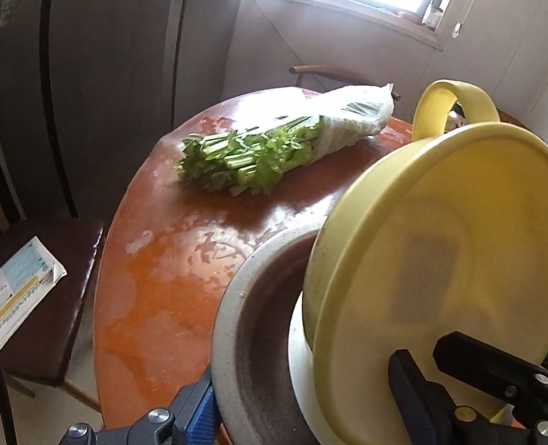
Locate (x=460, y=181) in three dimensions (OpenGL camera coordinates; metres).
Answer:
(0.058, 0.016, -0.081)

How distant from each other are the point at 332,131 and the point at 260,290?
29.8cm

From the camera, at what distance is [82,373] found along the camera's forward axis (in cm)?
76.2

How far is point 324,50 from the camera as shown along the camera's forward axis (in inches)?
46.53

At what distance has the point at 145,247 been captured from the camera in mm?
264

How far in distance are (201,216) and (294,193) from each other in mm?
119

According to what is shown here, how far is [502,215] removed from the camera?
85 mm

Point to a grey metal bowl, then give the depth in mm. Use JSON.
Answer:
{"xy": [245, 328], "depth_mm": 109}

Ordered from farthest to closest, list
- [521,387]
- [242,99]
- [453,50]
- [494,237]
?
[453,50] > [242,99] > [494,237] > [521,387]

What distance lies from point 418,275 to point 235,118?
467 millimetres

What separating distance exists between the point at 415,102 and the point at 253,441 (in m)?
1.529

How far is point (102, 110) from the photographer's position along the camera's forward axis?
0.783 metres

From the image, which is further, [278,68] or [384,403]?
[278,68]

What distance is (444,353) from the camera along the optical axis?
9.7 centimetres

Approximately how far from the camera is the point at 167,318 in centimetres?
21.6

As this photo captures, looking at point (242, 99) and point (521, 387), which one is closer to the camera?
point (521, 387)

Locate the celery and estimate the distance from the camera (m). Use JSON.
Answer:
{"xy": [279, 149], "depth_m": 0.324}

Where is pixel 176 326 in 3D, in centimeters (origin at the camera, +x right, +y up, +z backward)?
(-7.8, -7.8, -21.3)

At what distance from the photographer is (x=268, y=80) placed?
1.299 meters
